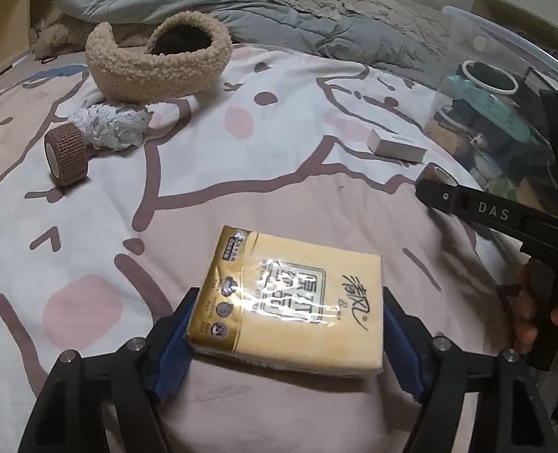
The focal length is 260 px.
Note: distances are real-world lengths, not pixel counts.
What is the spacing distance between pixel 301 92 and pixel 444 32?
85.6 cm

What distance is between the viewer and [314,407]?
88 millimetres

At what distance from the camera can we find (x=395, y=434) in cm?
7.9

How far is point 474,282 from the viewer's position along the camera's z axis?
0.15 meters

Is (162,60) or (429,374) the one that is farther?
(162,60)

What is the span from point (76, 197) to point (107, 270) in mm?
77

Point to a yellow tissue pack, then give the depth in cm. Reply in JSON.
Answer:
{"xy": [289, 301], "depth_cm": 9.4}

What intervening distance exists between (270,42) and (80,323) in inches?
25.10

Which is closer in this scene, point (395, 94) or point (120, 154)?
point (120, 154)

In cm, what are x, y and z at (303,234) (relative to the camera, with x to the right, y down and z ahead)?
(1.4, 0.5, 15.0)

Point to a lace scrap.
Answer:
(108, 128)

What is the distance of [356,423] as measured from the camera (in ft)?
0.27

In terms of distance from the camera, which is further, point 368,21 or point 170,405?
point 368,21

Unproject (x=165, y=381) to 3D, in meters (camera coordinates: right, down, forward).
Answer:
(-0.036, 0.049, 0.067)

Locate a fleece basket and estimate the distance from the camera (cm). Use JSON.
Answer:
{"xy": [158, 59], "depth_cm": 15.6}

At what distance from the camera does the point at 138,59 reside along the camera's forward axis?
14.8 cm

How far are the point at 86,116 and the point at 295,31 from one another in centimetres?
54.6

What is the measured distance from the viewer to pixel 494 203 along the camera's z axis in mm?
104

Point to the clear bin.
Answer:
(494, 120)

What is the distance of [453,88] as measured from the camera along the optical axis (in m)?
0.25

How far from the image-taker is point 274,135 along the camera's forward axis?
0.703 feet
